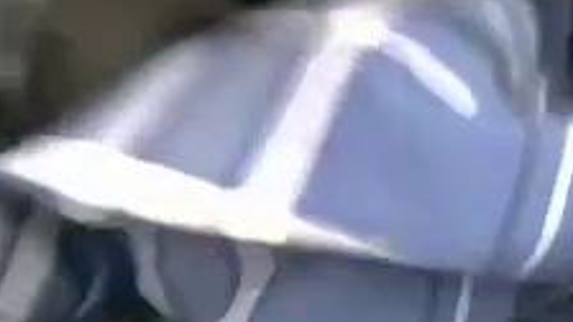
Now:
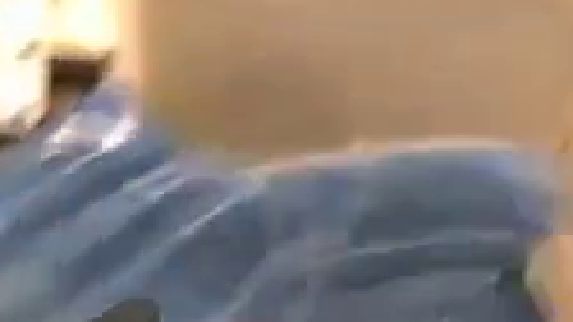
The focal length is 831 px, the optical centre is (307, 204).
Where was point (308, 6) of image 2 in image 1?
out of view
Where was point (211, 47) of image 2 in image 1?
out of view
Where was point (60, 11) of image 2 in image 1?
out of view
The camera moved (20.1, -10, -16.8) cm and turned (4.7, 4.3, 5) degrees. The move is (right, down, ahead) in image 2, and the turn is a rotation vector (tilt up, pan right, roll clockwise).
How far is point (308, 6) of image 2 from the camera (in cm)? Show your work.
Match in image 1: out of view, so can't triangulate
Depth by eye ~ 39.4 cm
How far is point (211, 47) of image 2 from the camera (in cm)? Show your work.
Match in image 1: out of view, so can't triangulate
Depth by eye ~ 40.4 cm
